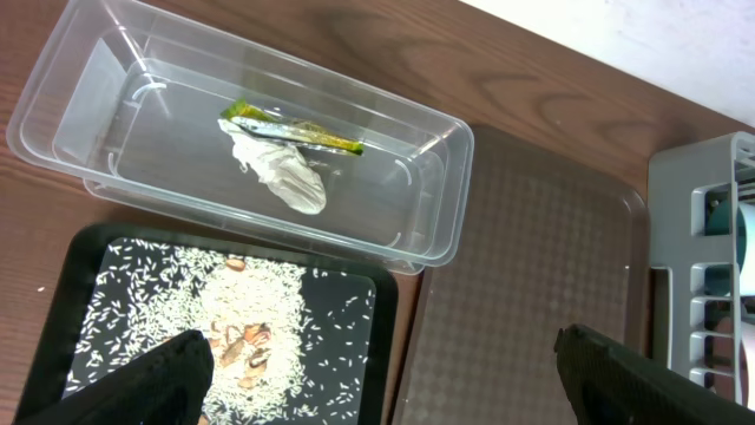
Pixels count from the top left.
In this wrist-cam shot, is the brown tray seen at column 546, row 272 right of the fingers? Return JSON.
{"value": true}
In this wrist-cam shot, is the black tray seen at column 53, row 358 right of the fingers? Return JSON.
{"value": false}
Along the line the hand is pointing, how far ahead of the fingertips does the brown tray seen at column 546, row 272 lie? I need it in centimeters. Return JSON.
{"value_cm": 31}
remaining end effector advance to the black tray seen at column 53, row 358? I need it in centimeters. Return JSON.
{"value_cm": 15}
